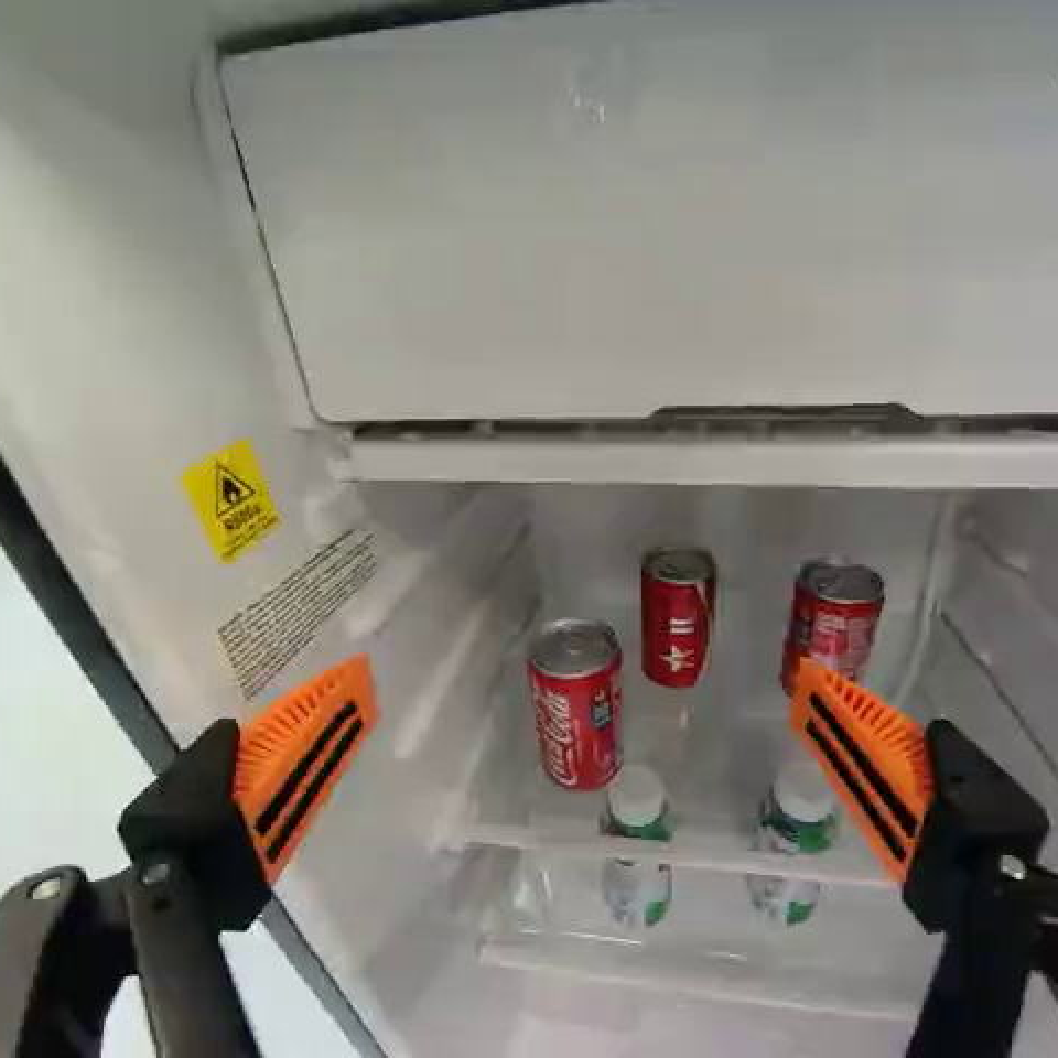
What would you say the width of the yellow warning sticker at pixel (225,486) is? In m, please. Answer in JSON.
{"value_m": 0.025}
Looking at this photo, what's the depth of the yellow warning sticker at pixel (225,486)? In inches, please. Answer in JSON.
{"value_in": 6.8}
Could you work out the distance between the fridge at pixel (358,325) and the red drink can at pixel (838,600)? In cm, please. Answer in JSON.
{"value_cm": 31.8}
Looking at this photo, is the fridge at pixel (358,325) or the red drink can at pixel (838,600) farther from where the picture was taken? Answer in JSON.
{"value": "red drink can"}
